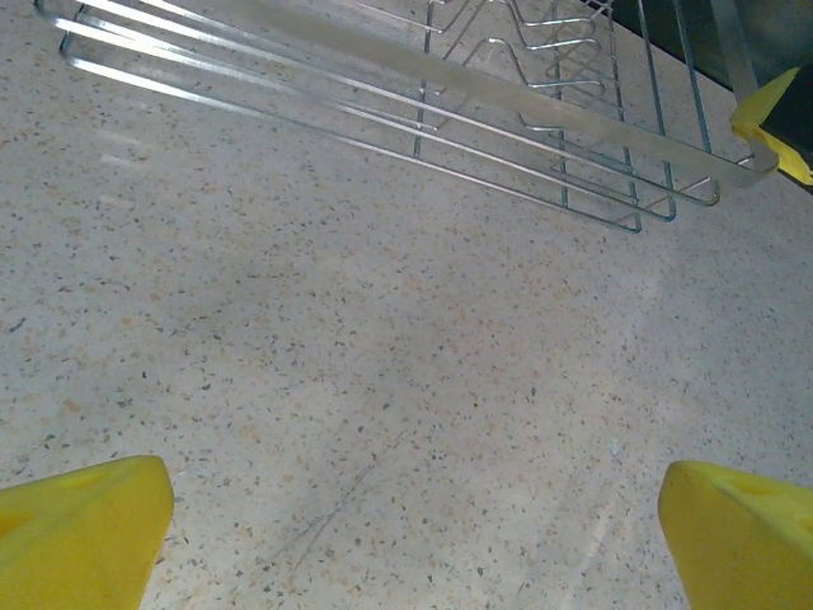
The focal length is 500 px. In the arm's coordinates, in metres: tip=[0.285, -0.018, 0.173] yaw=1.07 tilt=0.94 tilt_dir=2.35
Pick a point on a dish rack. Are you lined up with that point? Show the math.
Dish rack: pixel (219, 56)
Where the gripper would land if it went straight down: (286, 505)
Gap right in the picture ≈ -0.072 m
Gap up in the picture ≈ 0.263 m
Picture right, in the arm's axes = (cos(yaw), sin(yaw)) = (cos(1.07), sin(1.07)) = (0.480, 0.877)
Picture up, in the arm's axes = (-sin(yaw), cos(yaw)) = (-0.877, 0.480)
Move = gap right × picture right + gap up × picture up = -0.072 × (0.480, 0.877) + 0.263 × (-0.877, 0.480) = (-0.265, 0.063) m
Target = tip + move = (0.285, -0.018) + (-0.265, 0.063) = (0.020, 0.045) m
Length of the move = √((-0.265)² + 0.063²) = 0.272 m
Lined up (within 0.02 m)? 0.272 ≥ 0.02, so no
